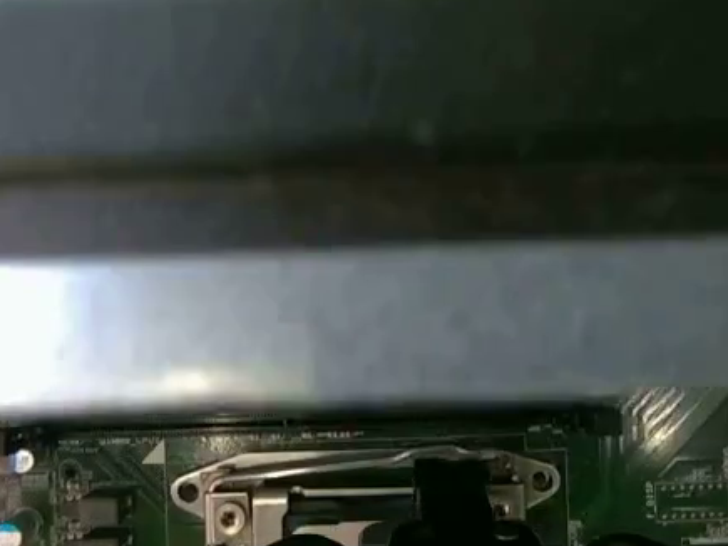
From this vantage point, how far off is the point at column 64, row 513 in cm? Round it. Format: JSON
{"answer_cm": 19}
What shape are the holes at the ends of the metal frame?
Round
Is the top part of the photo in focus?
No, it's very blurry.
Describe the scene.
A green circuit board with a metal socket frame and a thin silver lever is visible along the bottom. A large, blurry gray and silver object close to the camera blocks most of the view. Dark shapes also cover part of the socket at the bottom edge.
So is the point seen at column 268, row 515 further from the camera than 8 centimeters, would you say? Format: JSON
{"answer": true}
